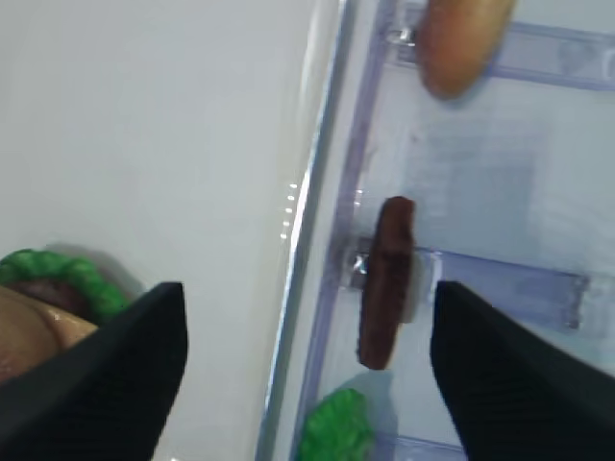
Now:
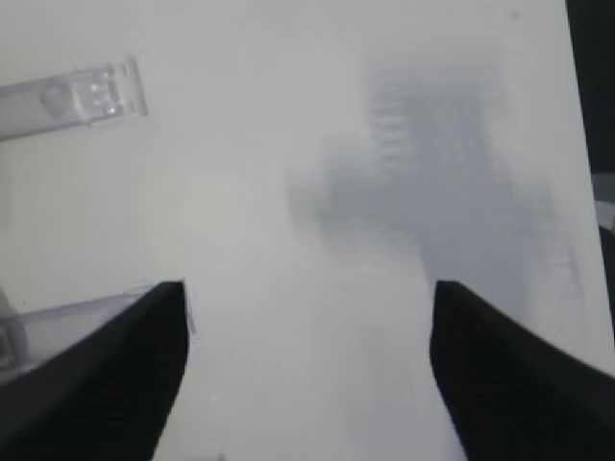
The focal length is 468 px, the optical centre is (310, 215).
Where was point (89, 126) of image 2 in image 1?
[595, 91]
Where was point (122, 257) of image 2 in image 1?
[567, 229]
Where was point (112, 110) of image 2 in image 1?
out of view
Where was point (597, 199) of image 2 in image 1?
out of view
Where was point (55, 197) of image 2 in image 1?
[528, 147]
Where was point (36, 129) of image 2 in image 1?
[543, 76]
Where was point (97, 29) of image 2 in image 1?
out of view
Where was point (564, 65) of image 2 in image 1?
out of view
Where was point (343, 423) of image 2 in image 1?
out of view
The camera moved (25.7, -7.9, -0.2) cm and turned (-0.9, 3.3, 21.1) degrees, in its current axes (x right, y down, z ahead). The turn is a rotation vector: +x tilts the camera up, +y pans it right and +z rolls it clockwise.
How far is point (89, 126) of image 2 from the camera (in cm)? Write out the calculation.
Same point in image 1: (595, 91)
Lens distortion: small
Without the rotation = (595, 91) rotated by (0.9, -3.3, -21.1) degrees = (499, 0)
Disparity in x = 499 - 89 = 410 px
Pixels from centre = 499 - 310 = 189 px
Depth = (focal length * move right - pixels from centre * move ahead) / disparity = (468 * 25.7 - 189 * (-0.2)) / 410 = (12027.6 - (-37.8)) / 410 = 12065.4 / 410 = 29.4 cm
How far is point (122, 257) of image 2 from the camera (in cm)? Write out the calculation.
Same point in image 1: (567, 229)
Lens distortion: small
Without the rotation = (567, 229) rotated by (0.9, -3.3, -21.1) degrees = (521, 135)
Disparity in x = 521 - 122 = 399 px
Pixels from centre = 521 - 310 = 211 px
Depth = (focal length * move right - pixels from centre * move ahead) / disparity = (468 * 25.7 - 211 * (-0.2)) / 399 = (12027.6 - (-42.2)) / 399 = 12069.8 / 399 = 30.3 cm
